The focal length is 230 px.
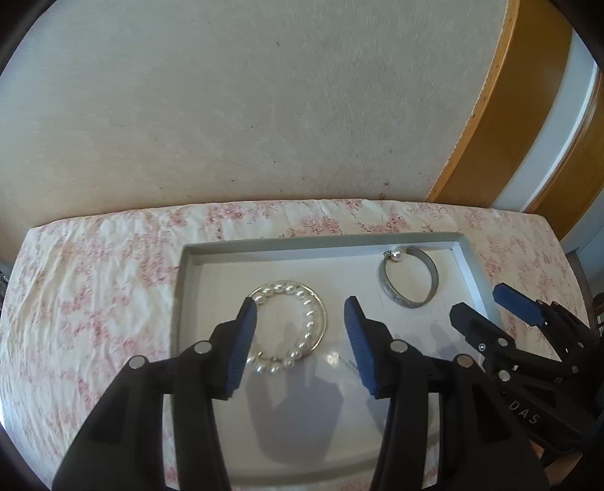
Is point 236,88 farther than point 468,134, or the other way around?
point 468,134

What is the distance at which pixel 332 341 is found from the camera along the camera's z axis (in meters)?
0.175

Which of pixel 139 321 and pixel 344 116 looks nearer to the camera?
pixel 139 321

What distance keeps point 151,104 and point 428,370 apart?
0.273 meters

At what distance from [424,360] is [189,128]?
0.251m

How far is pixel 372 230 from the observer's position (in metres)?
0.250

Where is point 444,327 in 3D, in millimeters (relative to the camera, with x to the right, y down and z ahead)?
(141, 80, 186)

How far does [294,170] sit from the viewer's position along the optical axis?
25.4 centimetres

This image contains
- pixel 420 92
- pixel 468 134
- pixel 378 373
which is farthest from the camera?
pixel 468 134

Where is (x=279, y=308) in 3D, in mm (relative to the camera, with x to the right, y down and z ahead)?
(-18, 51, 187)

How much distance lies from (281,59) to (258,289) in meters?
0.200

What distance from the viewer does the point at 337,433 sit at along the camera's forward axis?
132mm

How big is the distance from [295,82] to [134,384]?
0.230m

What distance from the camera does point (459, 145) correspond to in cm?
22.8

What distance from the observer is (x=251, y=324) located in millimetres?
108

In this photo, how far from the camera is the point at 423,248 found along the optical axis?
23.2 cm

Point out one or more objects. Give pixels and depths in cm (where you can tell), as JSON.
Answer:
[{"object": "shallow grey tray", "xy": [321, 242], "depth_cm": 20.5}, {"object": "pearl bracelet", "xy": [305, 300]}, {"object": "thin metal bangle", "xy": [324, 321]}, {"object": "rough pale wall", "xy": [245, 94], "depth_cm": 17.2}]

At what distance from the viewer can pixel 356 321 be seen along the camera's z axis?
0.100m
